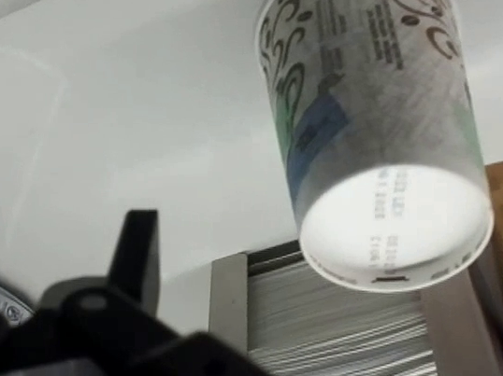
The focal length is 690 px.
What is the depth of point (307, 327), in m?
0.345
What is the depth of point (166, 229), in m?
0.389
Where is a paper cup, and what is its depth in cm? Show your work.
Pixel: (359, 28)
Edge pixels: (278, 138), (470, 100)
Size in pixels = √((470 - 278)² + (138 - 100)²) = 196 px
Physical size ≈ 6.5 cm
Depth = focal length × physical size / size in pixels = 690 × 6.5 / 196 = 22.9 cm
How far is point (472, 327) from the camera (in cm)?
29.9
